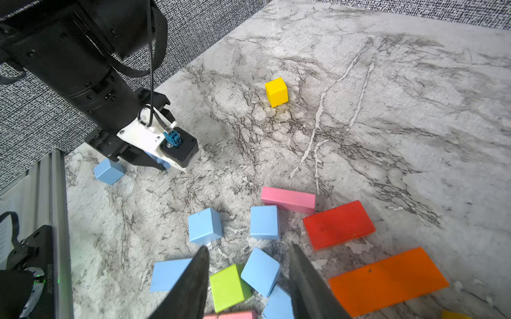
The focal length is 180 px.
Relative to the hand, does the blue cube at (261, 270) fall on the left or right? right
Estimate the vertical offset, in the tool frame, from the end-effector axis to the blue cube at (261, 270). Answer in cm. 8.6 down
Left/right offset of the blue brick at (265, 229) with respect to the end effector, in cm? 1.6 right
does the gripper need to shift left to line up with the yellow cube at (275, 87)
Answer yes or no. No
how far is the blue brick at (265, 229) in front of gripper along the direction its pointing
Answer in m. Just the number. 0.077
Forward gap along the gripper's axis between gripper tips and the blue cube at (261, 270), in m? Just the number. 0.047
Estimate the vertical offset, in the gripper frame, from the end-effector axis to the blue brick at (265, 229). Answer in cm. 6.7 down
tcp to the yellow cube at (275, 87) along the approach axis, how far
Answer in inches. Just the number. 10.3
